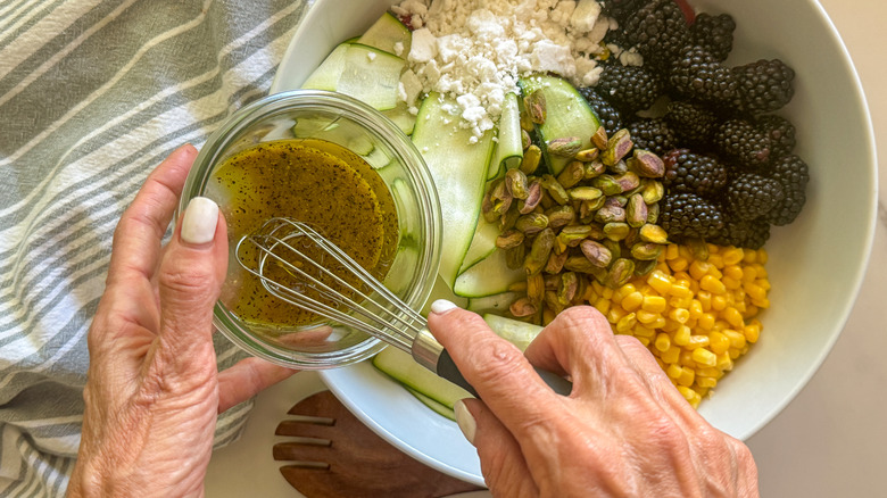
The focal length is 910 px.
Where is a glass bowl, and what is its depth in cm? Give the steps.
Location: (392, 174)
Edges: (317, 92), (338, 365)
Size in pixels = sqrt((338 - 317)**2 + (365 - 92)**2) = 274 px
Real size ~ 10.5 cm
Depth = focal length * real size / size in pixels = 910 * 10.5 / 274 = 34.9 cm
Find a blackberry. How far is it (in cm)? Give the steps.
Location: (790, 189)
Edges: (784, 224), (794, 156)
Size in pixels = sqrt((794 - 784)**2 + (224 - 156)**2) = 69 px
Real size ~ 2.8 cm
Depth = focal length * real size / size in pixels = 910 * 2.8 / 69 = 36.9 cm
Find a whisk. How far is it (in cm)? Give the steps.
Location: (347, 295)
Edges: (245, 235), (568, 392)
Size in pixels = sqrt((568 - 245)**2 + (392 - 235)**2) = 359 px
Real size ~ 13.5 cm
Depth = focal length * real size / size in pixels = 910 * 13.5 / 359 = 34.2 cm
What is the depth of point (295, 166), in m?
0.35
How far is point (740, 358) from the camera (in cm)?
39.5
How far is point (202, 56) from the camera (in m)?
0.39
